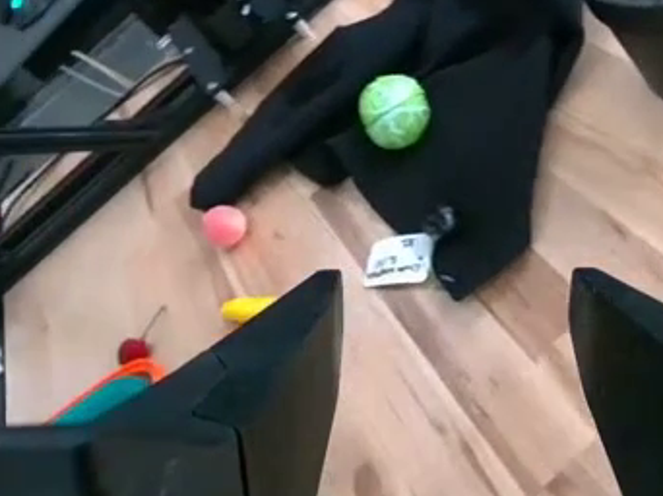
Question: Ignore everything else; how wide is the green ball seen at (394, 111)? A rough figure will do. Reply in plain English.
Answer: Edge to edge, the green ball seen at (394, 111) spans 5cm.

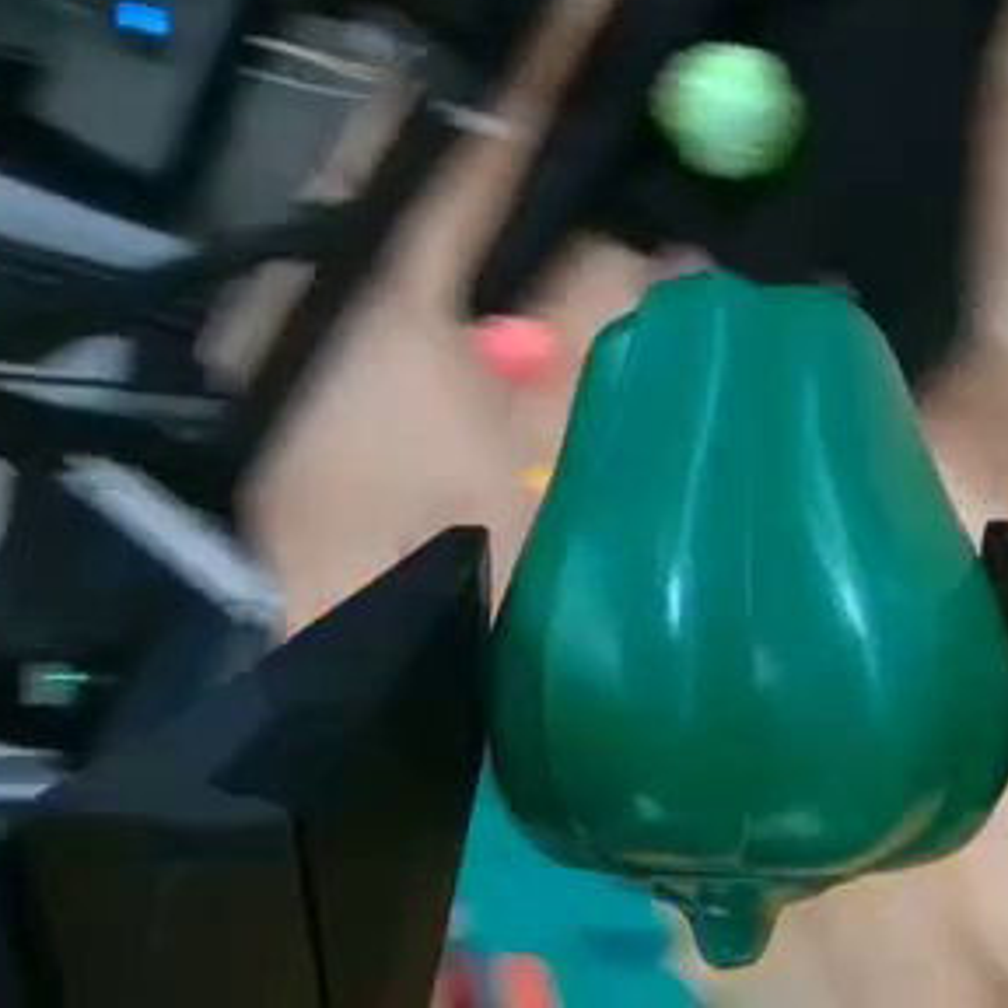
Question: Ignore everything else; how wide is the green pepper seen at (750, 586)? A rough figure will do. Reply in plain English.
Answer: Edge to edge, the green pepper seen at (750, 586) spans 4cm.

